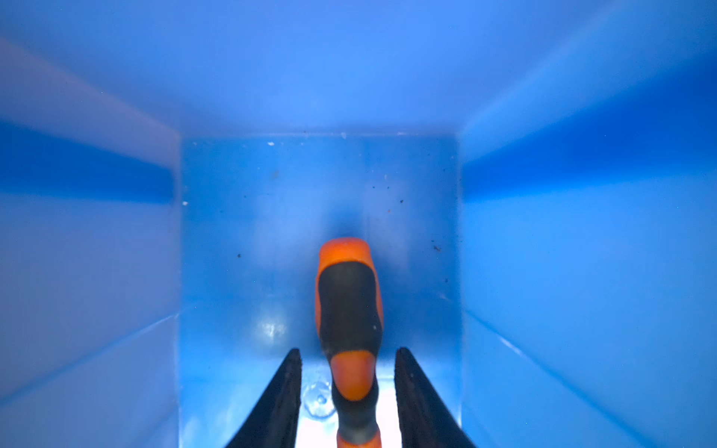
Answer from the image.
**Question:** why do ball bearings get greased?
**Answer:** Grease cuts friction and wear between the balls and races, and helps keep out dirt and moisture.

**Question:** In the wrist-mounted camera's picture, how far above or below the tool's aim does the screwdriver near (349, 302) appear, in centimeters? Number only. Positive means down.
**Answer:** -2.4

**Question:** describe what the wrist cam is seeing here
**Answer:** The camera is looking down into a blue bin with smooth walls and a few dark specks on its floor. An item with an orange and black handle lies roughly upright in the frame, running down between two dark gripper fingers. There's a bright glare near the bottom of the view.

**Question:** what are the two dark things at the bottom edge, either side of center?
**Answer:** They look like the fingers of the gripper.

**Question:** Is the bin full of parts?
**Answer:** No, the bin is mostly empty.

